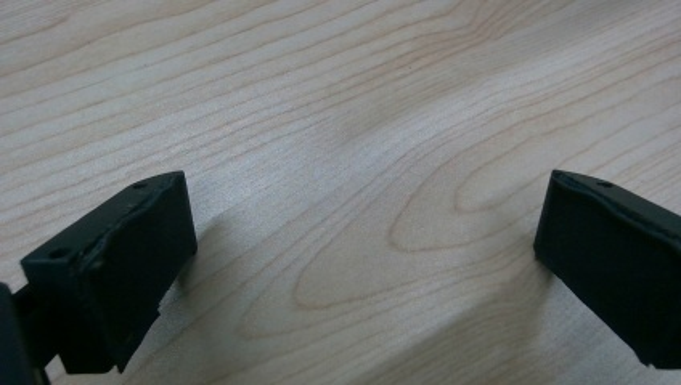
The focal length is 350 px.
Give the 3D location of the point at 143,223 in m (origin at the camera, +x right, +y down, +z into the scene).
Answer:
(-0.037, 0.006, 0.066)

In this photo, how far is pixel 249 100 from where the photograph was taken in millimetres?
117

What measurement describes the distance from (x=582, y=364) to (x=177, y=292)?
0.108 m

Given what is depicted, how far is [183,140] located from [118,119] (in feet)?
0.079

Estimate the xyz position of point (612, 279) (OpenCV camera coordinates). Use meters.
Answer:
(0.054, 0.017, 0.068)

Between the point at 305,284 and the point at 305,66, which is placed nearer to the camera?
the point at 305,284

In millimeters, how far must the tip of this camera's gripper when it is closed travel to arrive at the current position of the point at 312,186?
20

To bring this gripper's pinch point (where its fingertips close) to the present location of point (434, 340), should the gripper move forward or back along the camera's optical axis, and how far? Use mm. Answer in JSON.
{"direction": "back", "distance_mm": 21}

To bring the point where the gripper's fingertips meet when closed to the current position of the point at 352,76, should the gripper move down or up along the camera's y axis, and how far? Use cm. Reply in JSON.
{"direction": "up", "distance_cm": 4.3}

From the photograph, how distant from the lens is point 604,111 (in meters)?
0.119

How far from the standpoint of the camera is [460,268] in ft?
0.321

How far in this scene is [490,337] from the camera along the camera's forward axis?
9.1cm

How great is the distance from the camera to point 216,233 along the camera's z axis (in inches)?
3.93

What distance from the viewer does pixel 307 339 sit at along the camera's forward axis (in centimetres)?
9.0

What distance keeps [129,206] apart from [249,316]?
0.043m

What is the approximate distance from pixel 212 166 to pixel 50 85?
0.066 meters

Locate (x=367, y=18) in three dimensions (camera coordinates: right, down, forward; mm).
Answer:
(10, -67, 133)

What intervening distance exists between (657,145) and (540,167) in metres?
0.042

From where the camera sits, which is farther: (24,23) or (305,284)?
(24,23)

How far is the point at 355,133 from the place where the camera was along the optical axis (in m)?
0.114

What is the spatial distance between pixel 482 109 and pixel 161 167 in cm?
10.6

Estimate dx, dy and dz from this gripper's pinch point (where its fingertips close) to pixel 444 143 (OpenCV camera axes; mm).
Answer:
(24, -18, 1)

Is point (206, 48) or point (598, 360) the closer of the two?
point (598, 360)

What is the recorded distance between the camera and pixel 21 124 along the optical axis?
112 mm

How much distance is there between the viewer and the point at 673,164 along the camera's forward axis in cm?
11.2
